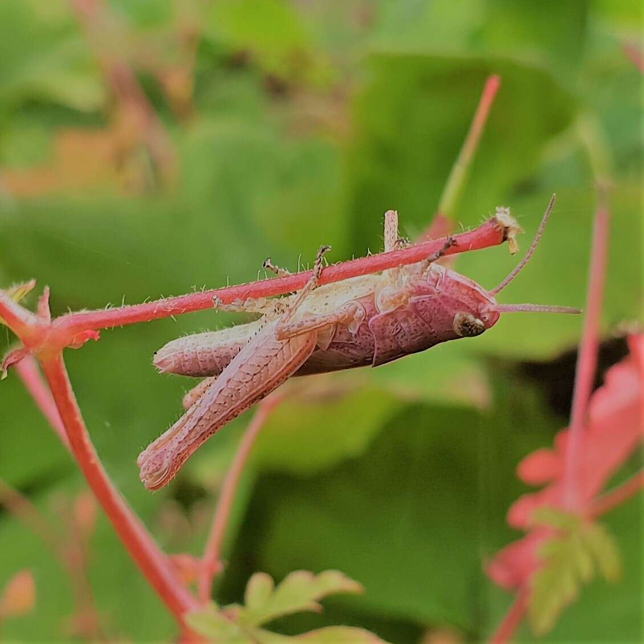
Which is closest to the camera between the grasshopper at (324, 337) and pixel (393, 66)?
The grasshopper at (324, 337)

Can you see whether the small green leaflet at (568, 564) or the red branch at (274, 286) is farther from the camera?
The small green leaflet

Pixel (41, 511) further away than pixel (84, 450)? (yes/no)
Yes

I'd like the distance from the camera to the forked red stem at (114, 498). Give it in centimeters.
5.2 centimetres

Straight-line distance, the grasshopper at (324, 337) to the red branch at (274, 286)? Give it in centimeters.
0.5 centimetres

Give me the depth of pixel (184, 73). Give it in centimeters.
8.7 centimetres

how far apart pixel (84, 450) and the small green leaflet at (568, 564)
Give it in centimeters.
3.6 centimetres

